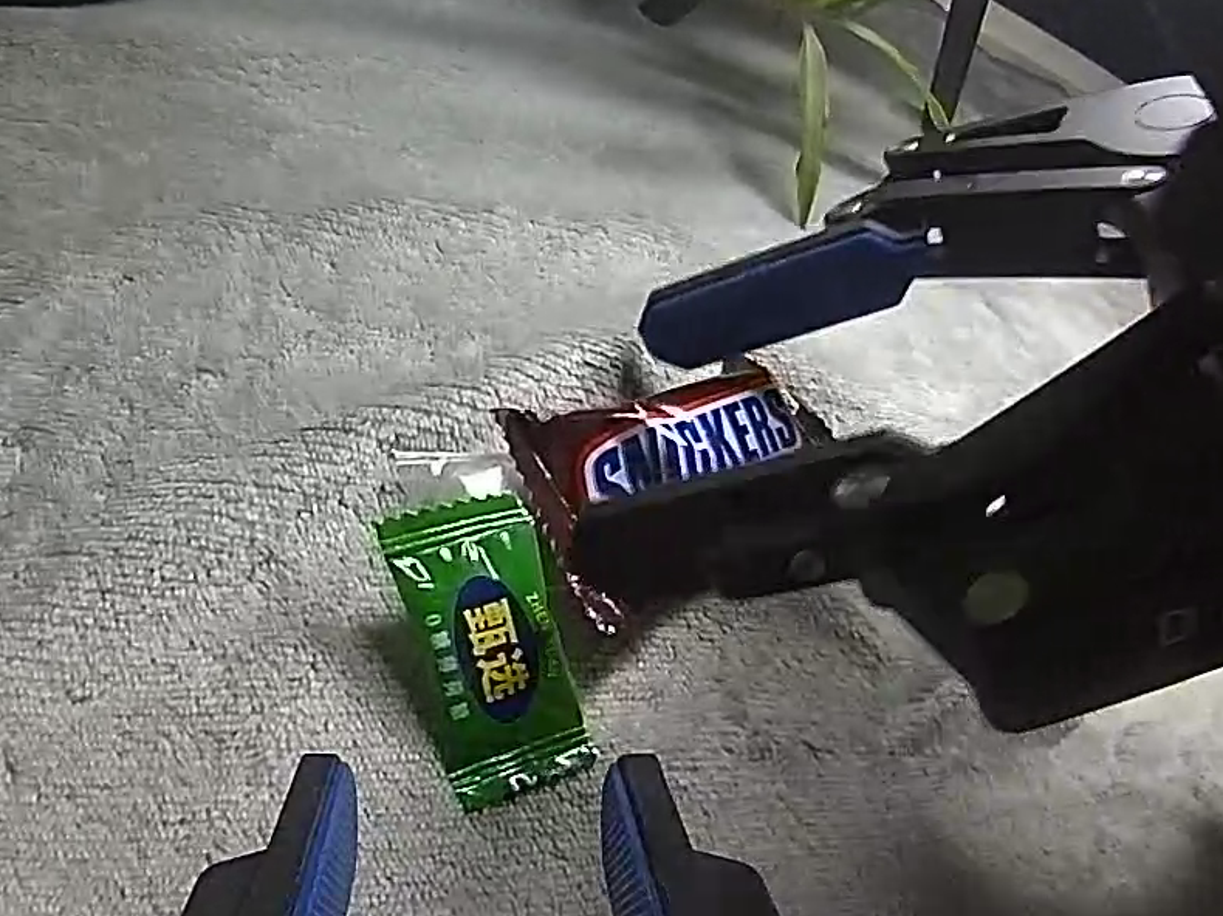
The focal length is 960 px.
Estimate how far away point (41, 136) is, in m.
0.185
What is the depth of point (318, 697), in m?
0.144
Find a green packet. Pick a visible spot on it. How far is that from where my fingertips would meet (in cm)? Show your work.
Where the fingertips would meet: pixel (477, 780), depth ≈ 13.1 cm
Green packet: pixel (466, 559), depth ≈ 14.7 cm
Ahead = object depth - fingertip depth = 14.7 - 13.1 = 1.6 cm
Right of the fingertips ≈ -0.2 cm
Down from the fingertips ≈ -3.1 cm
Total distance = √(ahead² + right² + down²) = √(1.6² + (-0.2)² + (-3.1)²) = 3.5 cm
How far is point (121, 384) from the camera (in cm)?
16.1
